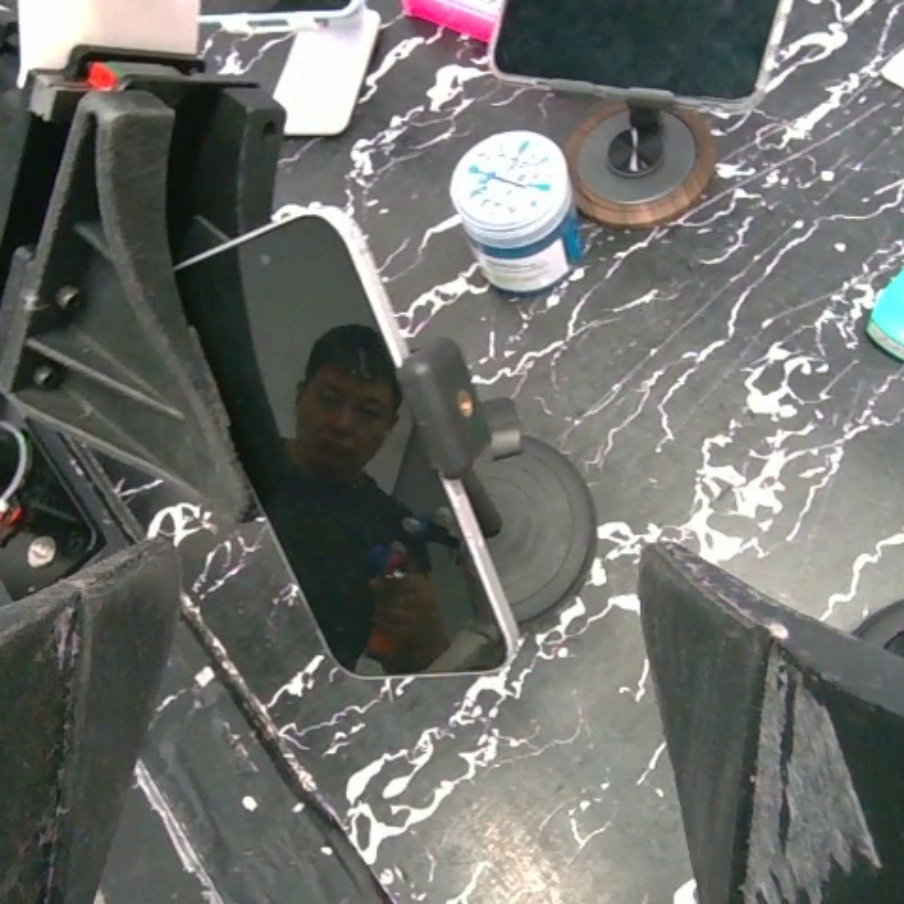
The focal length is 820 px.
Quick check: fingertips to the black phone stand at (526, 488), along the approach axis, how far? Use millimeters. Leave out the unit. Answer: 194
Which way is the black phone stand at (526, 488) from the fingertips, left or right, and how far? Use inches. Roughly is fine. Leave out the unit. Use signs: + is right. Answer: 2
